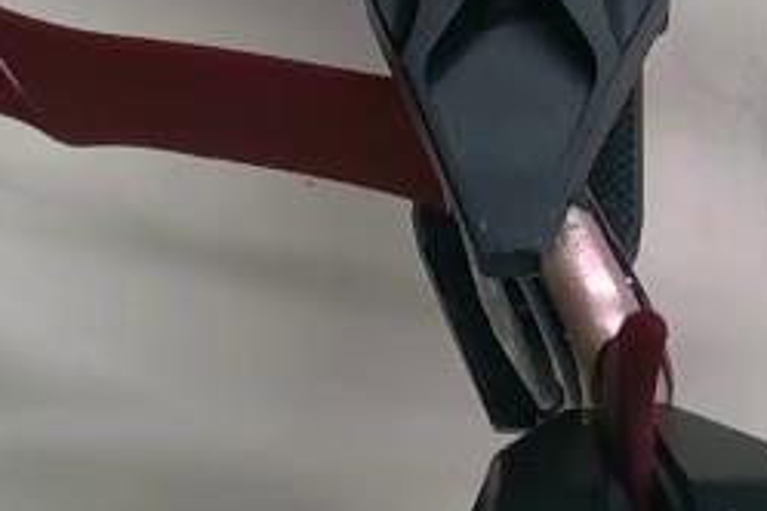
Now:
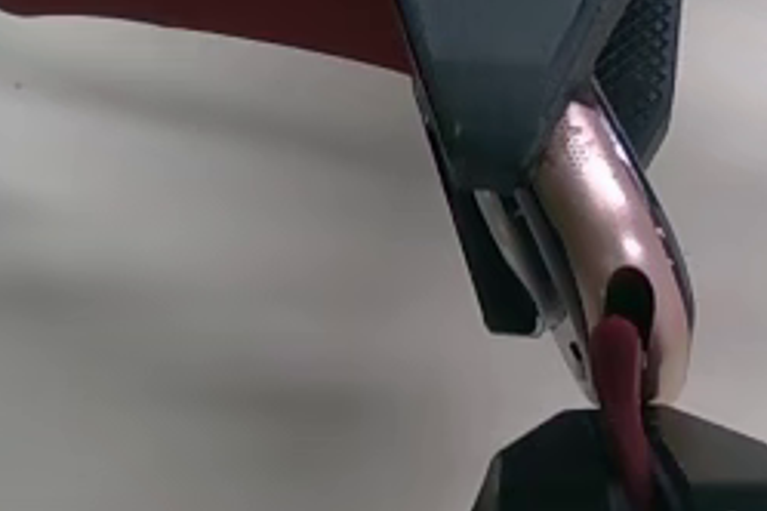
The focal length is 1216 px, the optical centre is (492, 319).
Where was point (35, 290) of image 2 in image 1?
[40, 459]
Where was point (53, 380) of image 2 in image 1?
out of view
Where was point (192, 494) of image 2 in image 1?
out of view
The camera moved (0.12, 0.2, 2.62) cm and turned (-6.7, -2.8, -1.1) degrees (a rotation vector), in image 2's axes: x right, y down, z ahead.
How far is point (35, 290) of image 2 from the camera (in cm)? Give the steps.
Same point in image 1: (40, 459)
Lens distortion: small
With the camera's turn undone = (40, 459) rotated by (6.7, 2.8, 1.1) degrees = (108, 307)
Parallax in x = 108 - 35 = 73 px
Pixels from centre = 108 - 492 = -384 px
Depth = (focal length * move right - pixels from centre * move ahead) / parallax = (1216 * 0.12 - (-384) * 2.62) / 73 = (145.92 - (-1006.08)) / 73 = 1152 / 73 = 15.8 cm
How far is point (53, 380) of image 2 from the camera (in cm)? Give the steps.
Same point in image 1: out of view, so can't triangulate
Depth by eye: about 15.5 cm
